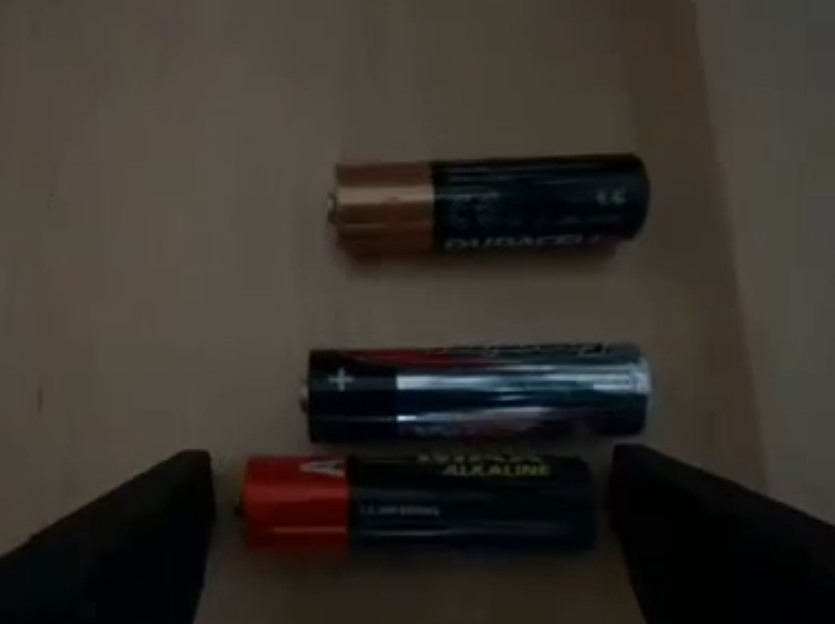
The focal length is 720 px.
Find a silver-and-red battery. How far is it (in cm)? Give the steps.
Position in the image: (479, 392)
Opposite edges: (304, 399), (649, 389)
Apparent size = sqrt((649 - 304)^2 + (399 - 389)^2) = 345 px
Real size ≈ 4.9 cm
Depth = focal length * real size / apparent size = 720 * 4.9 / 345 = 10.2 cm
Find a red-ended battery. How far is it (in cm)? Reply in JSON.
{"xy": [417, 501], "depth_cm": 10.0}
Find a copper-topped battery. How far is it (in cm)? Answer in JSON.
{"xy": [490, 206], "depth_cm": 10.8}
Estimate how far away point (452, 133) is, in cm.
12.4
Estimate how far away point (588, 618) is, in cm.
10.4
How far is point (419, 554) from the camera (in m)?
0.10
